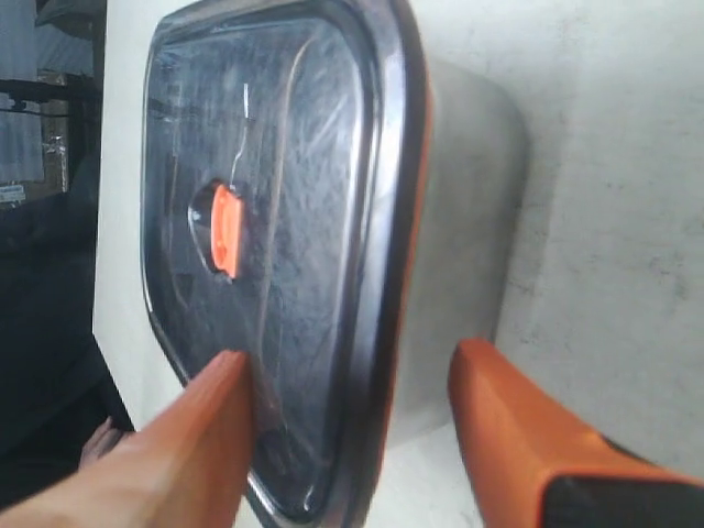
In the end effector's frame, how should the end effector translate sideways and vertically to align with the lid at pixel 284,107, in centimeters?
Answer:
left 1.9, then up 5.6
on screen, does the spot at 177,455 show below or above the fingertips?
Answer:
below
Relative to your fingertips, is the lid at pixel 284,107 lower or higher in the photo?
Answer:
higher
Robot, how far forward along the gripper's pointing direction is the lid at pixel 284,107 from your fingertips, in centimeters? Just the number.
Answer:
5.5
